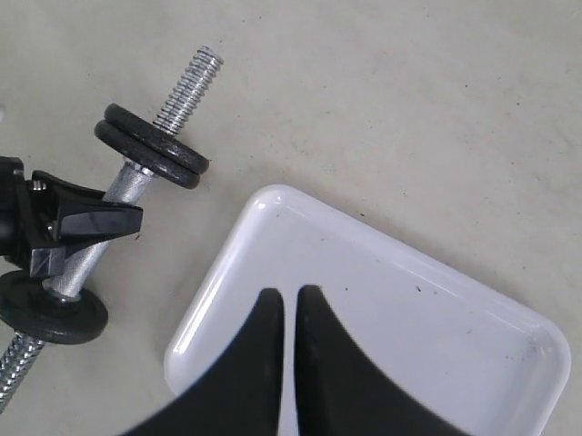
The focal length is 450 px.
**Check whether the distance from the camera to pixel (453,365) is below 46 centimetres.
[a] Yes
[b] No**
a

**closer to camera: pixel (255,371) or pixel (543,111)?
[a] pixel (255,371)
[b] pixel (543,111)**
a

**In terms of depth, which comes first from the camera: pixel (384,202) or pixel (94,222)?
[a] pixel (94,222)
[b] pixel (384,202)**
a

**So which is further, pixel (21,40) or pixel (165,207)?
[a] pixel (165,207)
[b] pixel (21,40)**
b

**Length of the straight line joining pixel (21,40) and pixel (165,207)?
[a] 15.9 centimetres
[b] 26.8 centimetres**
b

